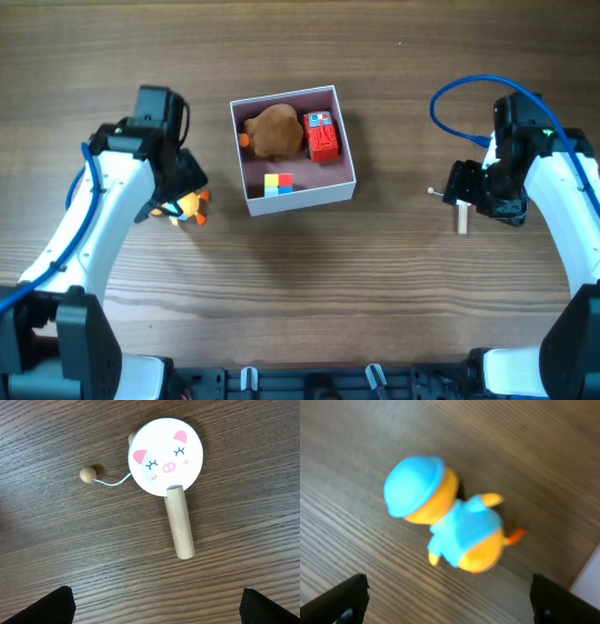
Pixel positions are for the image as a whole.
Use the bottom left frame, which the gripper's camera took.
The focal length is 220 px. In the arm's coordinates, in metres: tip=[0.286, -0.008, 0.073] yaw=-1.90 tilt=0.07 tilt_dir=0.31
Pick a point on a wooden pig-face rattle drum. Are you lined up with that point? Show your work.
Wooden pig-face rattle drum: at (165, 457)
Where the gripper would land: (161, 522)
Gap right in the picture ≈ 0.003 m
Gap up in the picture ≈ 0.053 m
Picture right, in the arm's axes = (cos(yaw), sin(yaw)) = (cos(-1.90), sin(-1.90)) = (-0.323, -0.946)
Picture up, in the arm's axes = (-sin(yaw), cos(yaw)) = (0.946, -0.323)
Move = gap right · picture right + gap up · picture up = 0.003 · (-0.323, -0.946) + 0.053 · (0.946, -0.323) = (0.049, -0.020) m
New position = tip + move = (0.286, -0.008) + (0.049, -0.020) = (0.335, -0.028) m
Length of the move = √(0.049² + (-0.020)²) = 0.053 m
Lined up (within 0.02 m)? 0.053 ≥ 0.02, so no
